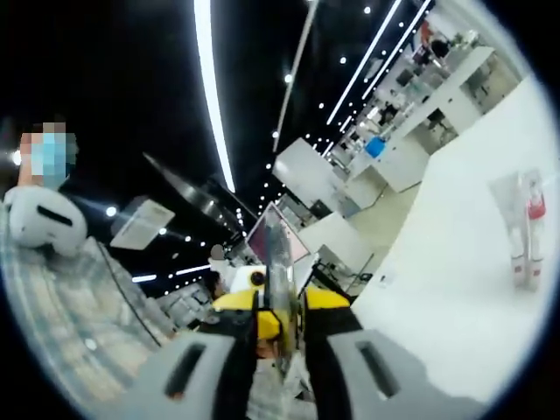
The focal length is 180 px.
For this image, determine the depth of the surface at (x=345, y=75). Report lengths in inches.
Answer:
149.5
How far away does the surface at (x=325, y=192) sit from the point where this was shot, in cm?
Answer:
455.1
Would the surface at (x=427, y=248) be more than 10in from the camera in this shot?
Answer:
Yes
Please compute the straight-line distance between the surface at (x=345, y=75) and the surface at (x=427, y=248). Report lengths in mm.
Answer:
5244
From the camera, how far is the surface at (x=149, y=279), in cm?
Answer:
352.0
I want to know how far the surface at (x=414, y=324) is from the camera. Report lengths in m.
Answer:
0.240
